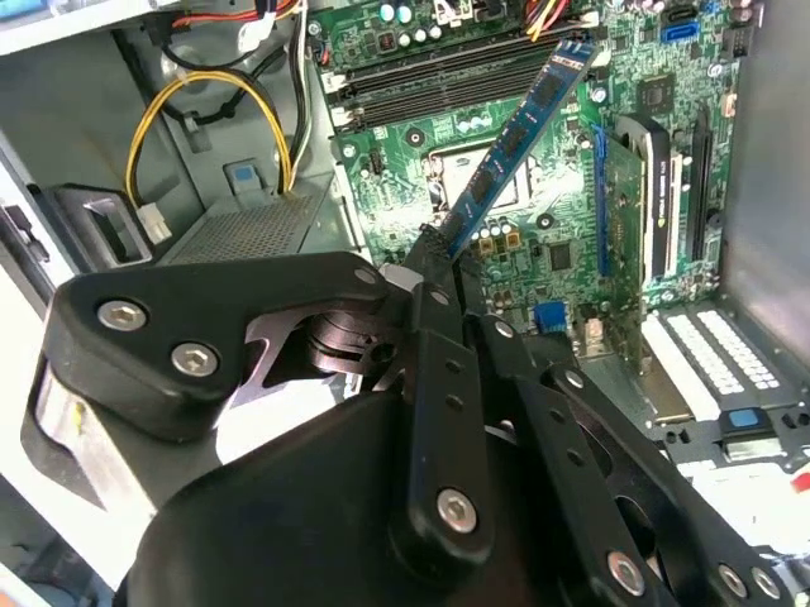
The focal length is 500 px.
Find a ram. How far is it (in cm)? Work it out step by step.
Location: (510, 142)
Edges: (447, 240), (582, 43)
Apparent size = √((582 - 447)² + (240 - 43)²) = 239 px
True size ≈ 6.8 cm
Depth = focal length · true size / apparent size = 500 · 6.8 / 239 = 14.2 cm
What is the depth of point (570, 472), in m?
0.08
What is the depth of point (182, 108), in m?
0.32
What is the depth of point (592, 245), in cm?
35.3
